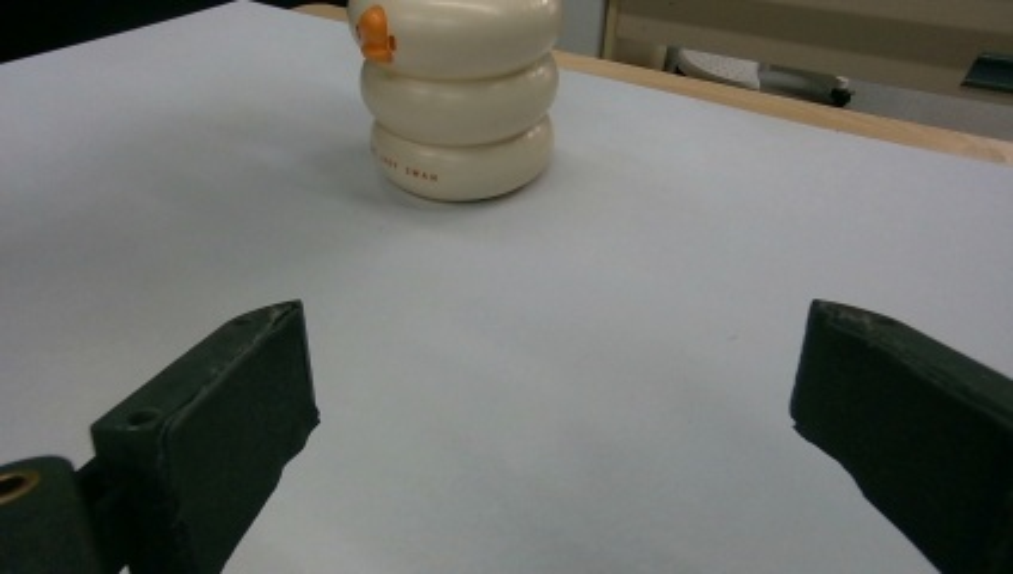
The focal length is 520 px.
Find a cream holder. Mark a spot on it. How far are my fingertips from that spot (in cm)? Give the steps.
Where the fingertips would meet: at (546, 316), depth ≈ 11.2 cm
Cream holder: at (462, 92), depth ≈ 23.8 cm
Ahead = object depth - fingertip depth = 23.8 - 11.2 = 12.6 cm
Right of the fingertips ≈ -2.9 cm
Down from the fingertips ≈ -9.5 cm
Distance = sqrt(ahead^2 + right^2 + down^2) = sqrt(12.6^2 + (-2.9)^2 + (-9.5)^2) = 16.0 cm
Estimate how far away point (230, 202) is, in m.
0.282
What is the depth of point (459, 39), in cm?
21.9
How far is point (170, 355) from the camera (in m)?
0.202
